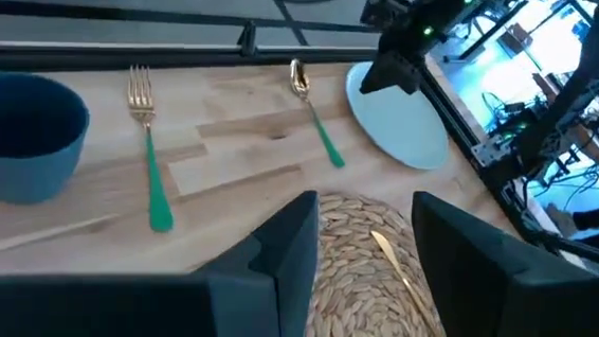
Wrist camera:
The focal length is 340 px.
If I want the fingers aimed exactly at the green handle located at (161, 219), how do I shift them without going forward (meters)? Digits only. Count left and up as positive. +0.198, -0.137
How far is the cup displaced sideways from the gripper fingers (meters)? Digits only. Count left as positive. +0.260
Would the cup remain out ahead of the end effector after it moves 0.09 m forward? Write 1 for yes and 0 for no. 1
